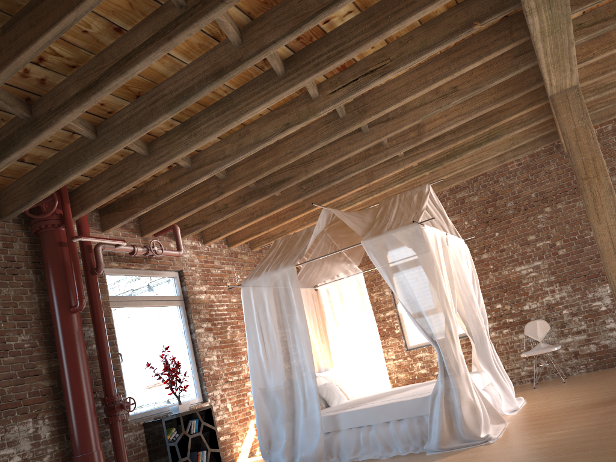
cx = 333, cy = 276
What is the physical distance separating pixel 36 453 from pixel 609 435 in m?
4.86

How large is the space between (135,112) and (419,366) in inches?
237

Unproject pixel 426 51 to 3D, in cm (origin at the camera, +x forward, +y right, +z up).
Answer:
(448, 77, 190)

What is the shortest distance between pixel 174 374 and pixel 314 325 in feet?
6.80

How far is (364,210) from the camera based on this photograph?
617 centimetres

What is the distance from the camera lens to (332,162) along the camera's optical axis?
20.3 feet

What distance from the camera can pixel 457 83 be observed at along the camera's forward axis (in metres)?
5.54

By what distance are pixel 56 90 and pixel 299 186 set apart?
11.5ft

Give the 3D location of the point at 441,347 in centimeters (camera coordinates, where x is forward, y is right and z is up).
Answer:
(503, 102, -67)

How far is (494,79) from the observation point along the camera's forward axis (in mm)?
5369

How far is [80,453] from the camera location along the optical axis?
495cm

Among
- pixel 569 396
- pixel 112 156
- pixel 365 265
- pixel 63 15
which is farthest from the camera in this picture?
pixel 365 265

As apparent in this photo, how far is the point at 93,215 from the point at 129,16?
3.20m

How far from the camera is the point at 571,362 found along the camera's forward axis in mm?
7689

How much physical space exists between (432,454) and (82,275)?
4.11 m

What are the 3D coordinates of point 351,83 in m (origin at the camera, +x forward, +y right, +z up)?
(4.79, 0.15, 1.74)

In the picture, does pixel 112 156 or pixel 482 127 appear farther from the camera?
pixel 482 127

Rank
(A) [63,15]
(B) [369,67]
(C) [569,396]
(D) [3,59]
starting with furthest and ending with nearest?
(C) [569,396] > (B) [369,67] > (D) [3,59] > (A) [63,15]

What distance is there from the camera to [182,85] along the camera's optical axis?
415 centimetres

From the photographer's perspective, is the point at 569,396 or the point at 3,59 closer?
the point at 3,59

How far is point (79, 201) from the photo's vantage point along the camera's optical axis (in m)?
5.53

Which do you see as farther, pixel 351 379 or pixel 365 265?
pixel 365 265

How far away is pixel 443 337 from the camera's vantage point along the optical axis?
198 inches
